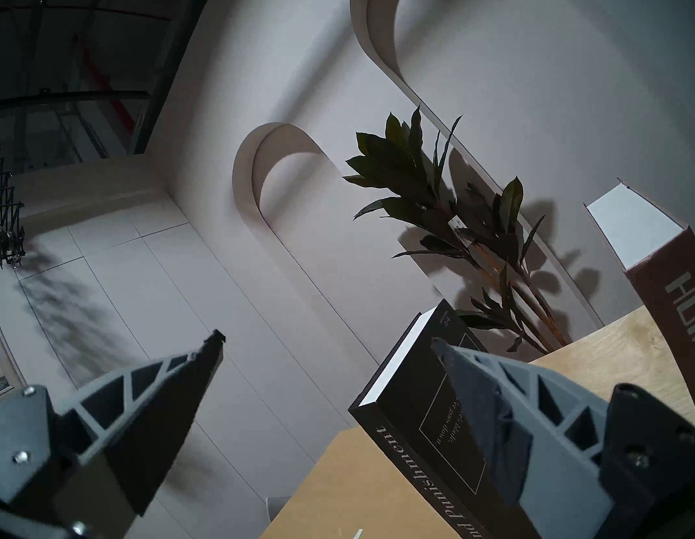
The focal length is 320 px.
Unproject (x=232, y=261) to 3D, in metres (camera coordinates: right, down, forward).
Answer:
(-0.834, -0.058, 2.241)

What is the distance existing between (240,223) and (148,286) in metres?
0.706

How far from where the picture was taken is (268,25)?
4.935 feet

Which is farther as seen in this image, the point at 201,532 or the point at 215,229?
the point at 215,229

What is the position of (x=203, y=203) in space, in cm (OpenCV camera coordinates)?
(-104.1, -47.8, 218.9)

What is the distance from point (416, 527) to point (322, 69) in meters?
1.733

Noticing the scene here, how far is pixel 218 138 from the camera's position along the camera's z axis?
193.5 centimetres

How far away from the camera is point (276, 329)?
7.448ft

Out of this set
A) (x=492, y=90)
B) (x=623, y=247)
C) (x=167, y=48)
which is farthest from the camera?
(x=167, y=48)

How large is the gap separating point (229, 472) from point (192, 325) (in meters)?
0.885

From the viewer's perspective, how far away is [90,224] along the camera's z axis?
5.854 feet

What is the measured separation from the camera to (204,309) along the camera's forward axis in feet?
6.620

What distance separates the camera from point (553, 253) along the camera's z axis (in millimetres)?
1440

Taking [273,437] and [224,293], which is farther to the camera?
[224,293]

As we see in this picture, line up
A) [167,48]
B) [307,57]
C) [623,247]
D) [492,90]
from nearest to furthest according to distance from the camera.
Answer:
[623,247] < [492,90] < [307,57] < [167,48]

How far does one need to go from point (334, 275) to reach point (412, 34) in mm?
1431

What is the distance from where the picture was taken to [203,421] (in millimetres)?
1647

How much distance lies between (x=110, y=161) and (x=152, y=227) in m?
0.660

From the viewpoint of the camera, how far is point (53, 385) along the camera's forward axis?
1240 millimetres

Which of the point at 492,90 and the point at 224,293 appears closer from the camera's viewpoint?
the point at 492,90

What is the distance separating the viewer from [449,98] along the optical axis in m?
1.425

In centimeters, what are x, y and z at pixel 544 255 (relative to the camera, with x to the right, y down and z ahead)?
(83.9, -5.9, 129.3)

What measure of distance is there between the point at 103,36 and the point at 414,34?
3504mm
